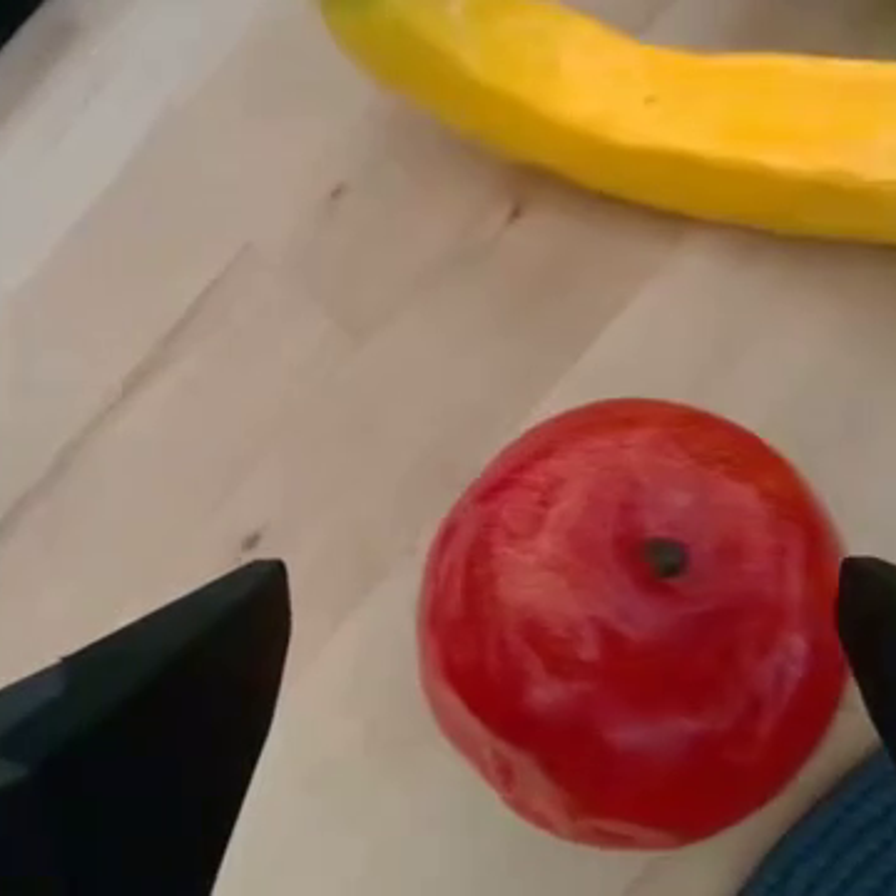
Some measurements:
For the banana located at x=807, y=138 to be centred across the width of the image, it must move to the left.
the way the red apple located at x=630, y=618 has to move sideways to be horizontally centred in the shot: left.
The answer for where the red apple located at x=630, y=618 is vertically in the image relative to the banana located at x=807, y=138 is down.
